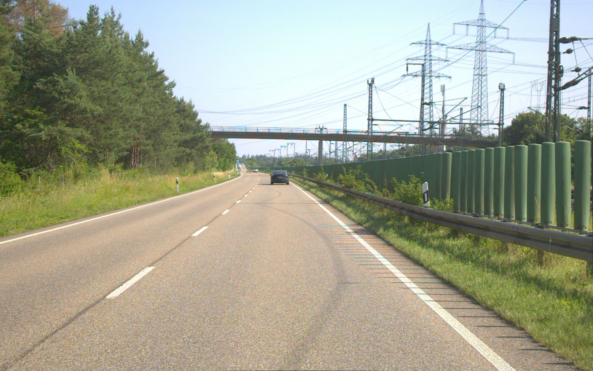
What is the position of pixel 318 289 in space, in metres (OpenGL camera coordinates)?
(0.31, -1.36, -13.49)

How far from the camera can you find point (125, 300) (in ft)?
40.3

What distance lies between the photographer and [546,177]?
53.0ft

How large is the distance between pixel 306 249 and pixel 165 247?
2672 mm

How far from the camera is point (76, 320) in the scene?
35.0 ft

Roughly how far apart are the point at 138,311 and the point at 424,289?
402 centimetres

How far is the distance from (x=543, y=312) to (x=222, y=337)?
3.38 metres

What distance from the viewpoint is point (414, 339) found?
9.61 meters

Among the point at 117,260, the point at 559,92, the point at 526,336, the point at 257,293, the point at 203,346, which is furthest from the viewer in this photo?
the point at 559,92

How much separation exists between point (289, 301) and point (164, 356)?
145 inches

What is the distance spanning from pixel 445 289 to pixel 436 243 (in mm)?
6828

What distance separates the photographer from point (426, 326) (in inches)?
410

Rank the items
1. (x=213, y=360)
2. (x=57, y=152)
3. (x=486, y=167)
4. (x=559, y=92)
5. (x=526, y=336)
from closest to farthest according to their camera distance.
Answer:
(x=213, y=360) → (x=526, y=336) → (x=486, y=167) → (x=559, y=92) → (x=57, y=152)

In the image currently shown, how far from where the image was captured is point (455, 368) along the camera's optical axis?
823 centimetres

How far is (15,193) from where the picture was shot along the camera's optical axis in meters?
38.0

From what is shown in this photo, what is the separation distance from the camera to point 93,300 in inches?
480

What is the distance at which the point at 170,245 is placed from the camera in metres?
21.1

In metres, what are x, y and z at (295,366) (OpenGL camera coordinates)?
(0.01, -1.43, -8.26)

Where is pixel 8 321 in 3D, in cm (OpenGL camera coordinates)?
(-287, -138, -1060)

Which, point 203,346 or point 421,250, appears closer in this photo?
point 203,346

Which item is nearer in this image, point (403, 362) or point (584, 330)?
point (403, 362)

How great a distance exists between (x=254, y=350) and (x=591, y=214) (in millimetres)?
6749

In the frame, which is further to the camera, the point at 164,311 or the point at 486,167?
the point at 486,167
